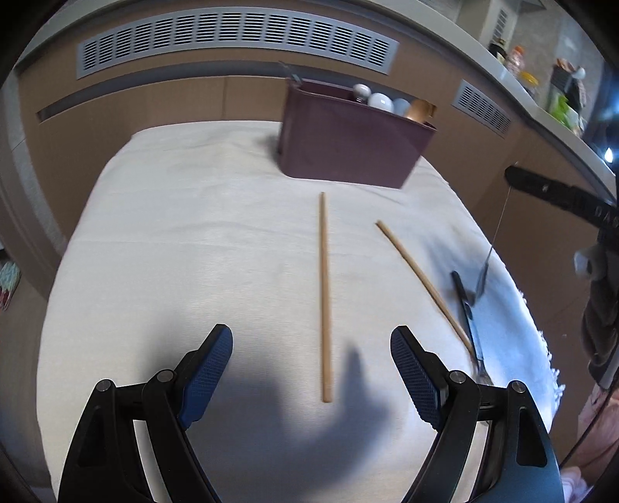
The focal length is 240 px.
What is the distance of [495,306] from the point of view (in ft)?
0.688

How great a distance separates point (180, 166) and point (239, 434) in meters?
0.278

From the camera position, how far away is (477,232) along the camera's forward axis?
28.3 cm

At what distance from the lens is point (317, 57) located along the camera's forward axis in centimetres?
29.4

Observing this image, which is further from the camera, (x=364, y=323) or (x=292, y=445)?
(x=364, y=323)

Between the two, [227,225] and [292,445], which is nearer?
[292,445]

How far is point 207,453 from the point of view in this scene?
0.093 meters

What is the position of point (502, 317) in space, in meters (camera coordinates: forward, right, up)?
(0.201, 0.220, -0.064)

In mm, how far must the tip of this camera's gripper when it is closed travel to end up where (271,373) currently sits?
42

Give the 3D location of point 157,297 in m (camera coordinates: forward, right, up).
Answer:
(0.145, -0.110, -0.026)

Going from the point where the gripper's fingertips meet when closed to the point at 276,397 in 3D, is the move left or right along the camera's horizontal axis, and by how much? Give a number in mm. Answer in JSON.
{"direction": "left", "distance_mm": 20}

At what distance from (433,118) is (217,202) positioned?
1.673 ft

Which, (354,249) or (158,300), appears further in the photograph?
(354,249)

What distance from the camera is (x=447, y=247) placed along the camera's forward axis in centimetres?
25.3

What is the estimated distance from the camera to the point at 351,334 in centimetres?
16.3

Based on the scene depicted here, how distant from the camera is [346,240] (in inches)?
8.63

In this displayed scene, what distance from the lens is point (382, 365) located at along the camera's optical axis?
15.1 centimetres

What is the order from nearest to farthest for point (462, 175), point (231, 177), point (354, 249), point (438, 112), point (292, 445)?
point (292, 445) → point (354, 249) → point (231, 177) → point (438, 112) → point (462, 175)

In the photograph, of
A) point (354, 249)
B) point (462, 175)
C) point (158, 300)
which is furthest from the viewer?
point (462, 175)

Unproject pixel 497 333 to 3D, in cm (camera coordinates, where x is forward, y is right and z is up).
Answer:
(18.6, 19.8, -7.6)

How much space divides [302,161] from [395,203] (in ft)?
0.417

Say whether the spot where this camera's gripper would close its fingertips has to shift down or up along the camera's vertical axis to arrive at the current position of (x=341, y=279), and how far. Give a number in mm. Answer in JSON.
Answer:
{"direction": "up", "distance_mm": 21}

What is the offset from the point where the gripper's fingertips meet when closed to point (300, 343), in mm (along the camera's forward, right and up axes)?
(21, -7, -19)

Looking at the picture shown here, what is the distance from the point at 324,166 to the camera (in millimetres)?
260

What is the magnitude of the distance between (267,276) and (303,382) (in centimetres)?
8.1

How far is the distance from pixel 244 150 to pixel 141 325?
0.250 m

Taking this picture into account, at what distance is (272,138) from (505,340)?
0.407m
